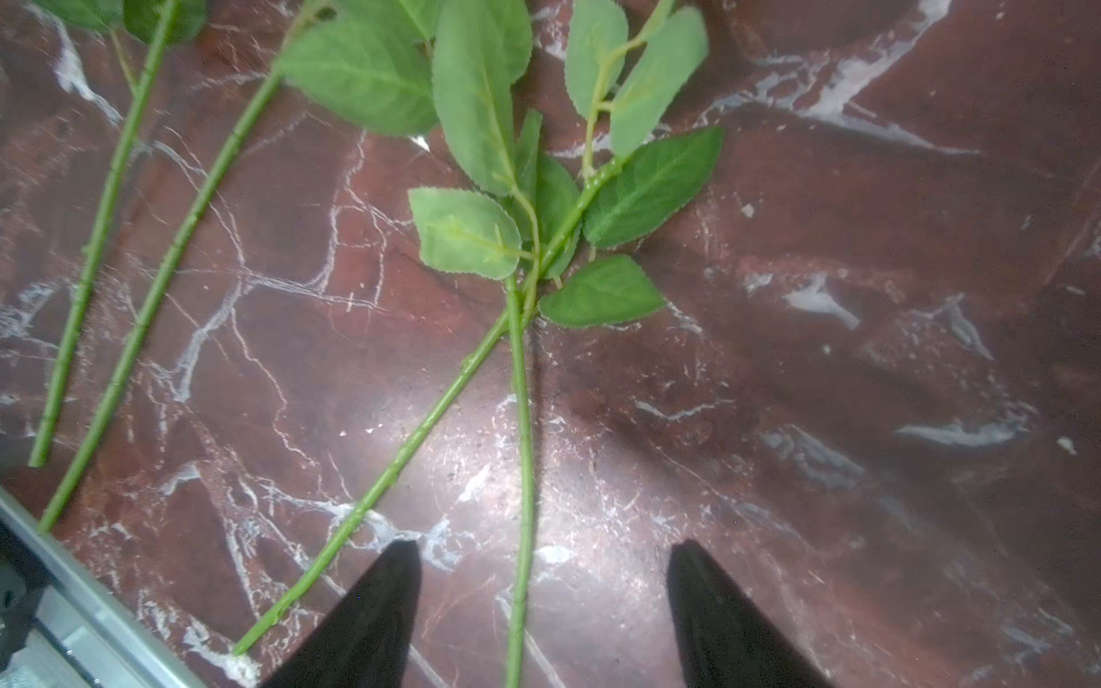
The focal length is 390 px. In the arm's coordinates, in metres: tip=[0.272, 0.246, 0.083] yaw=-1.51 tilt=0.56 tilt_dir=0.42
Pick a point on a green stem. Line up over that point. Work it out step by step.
Green stem: at (93, 251)
Going straight down, the gripper lands at: (578, 475)
Gap right in the image ≈ -0.285 m
Gap up in the image ≈ 0.103 m
Image right, in the arm's axes = (cos(yaw), sin(yaw)) = (cos(-1.51), sin(-1.51)) = (0.061, -0.998)
Image up, in the arm's axes = (-sin(yaw), cos(yaw)) = (0.998, 0.061)
Move = gap right × image right + gap up × image up = -0.285 × (0.061, -0.998) + 0.103 × (0.998, 0.061) = (0.085, 0.291) m
New position = tip + move = (0.272, 0.246) + (0.085, 0.291) = (0.357, 0.537) m
Length of the move = √(0.085² + 0.291²) = 0.303 m
Lined up before the move (within 0.02 m)? 0.303 ≥ 0.02, so no
